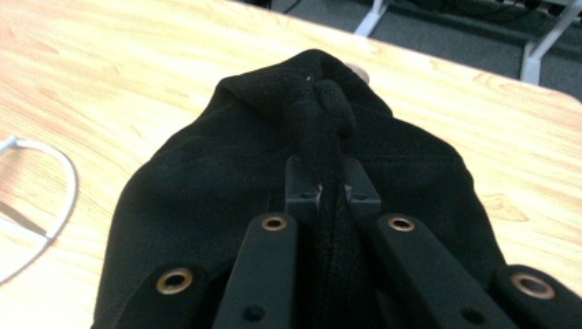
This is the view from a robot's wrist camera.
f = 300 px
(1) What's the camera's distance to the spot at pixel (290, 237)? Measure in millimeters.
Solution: Somewhere near 70 mm.
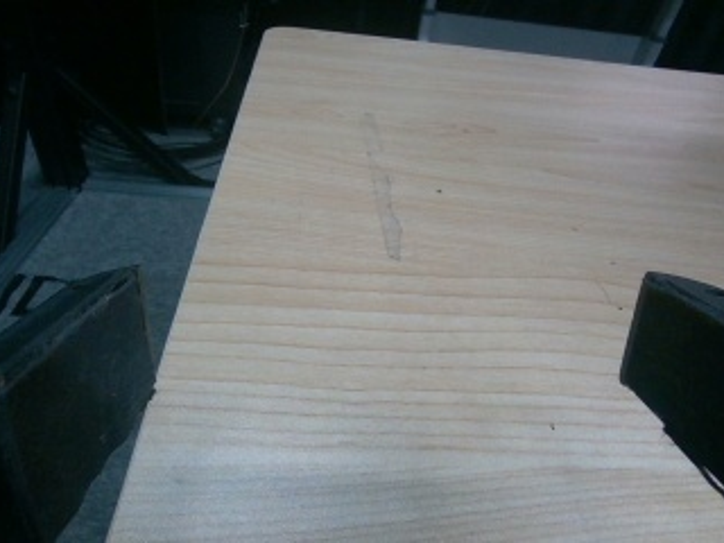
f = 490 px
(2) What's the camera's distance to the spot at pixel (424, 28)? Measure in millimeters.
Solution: Somewhere near 1617 mm.
